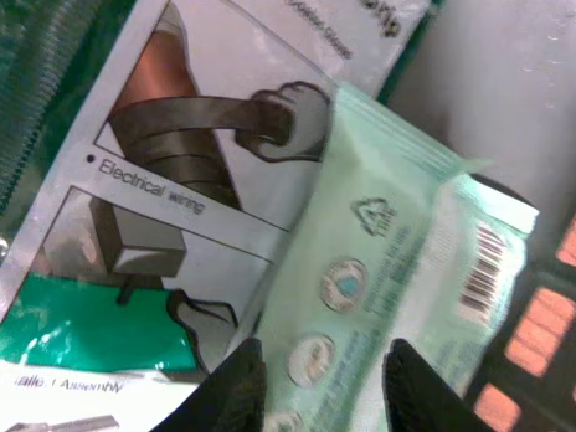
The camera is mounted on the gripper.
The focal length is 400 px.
If the gripper's shell got scuffed by the barcode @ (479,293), which side, right or left in the camera's view, would the scuff most likely be on?
(A) left
(B) right

B

Does a rightward nudge carry the barcode toward the centre or away from the centre of the image?
(A) toward the centre
(B) away from the centre

B

If this picture were projected onto a translucent screen, which side would the mint-green packet @ (405,261) be on for someone watching from behind it: right or left?
(A) left
(B) right

A

